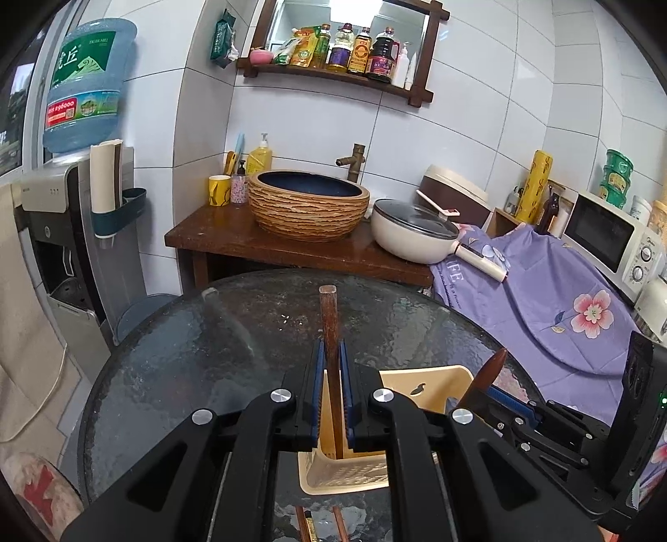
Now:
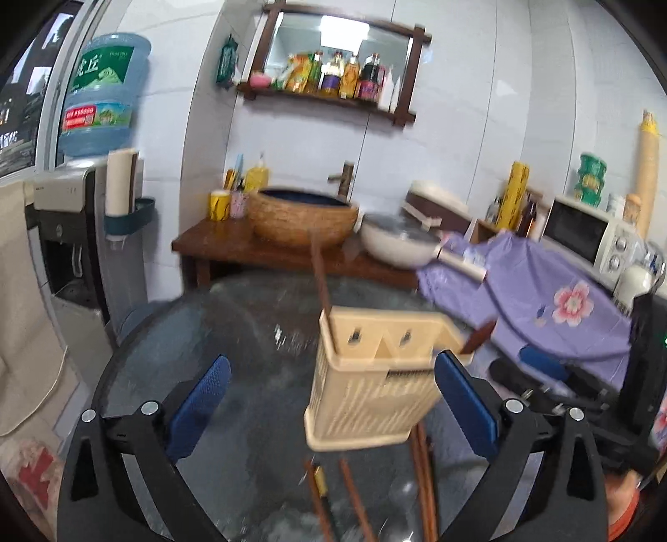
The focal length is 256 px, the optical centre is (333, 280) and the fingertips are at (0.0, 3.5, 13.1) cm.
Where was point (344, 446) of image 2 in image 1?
[339, 491]
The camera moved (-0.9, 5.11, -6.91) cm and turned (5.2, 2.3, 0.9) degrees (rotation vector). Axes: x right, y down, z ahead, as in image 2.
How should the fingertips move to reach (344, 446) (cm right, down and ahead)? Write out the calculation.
Same point in image 1: (339, 491)
Lens distortion: too large to triangulate
Depth by eye ≈ 25.8 cm
Right of the camera ≈ 1.4 cm
Down from the camera ≈ 19.8 cm
From the fingertips = (right, down, depth) - fingertips = (1.4, 19.8, 25.8) - (0.0, 3.5, 13.1) = (1.4, 16.3, 12.7) cm
Between the fingers? no
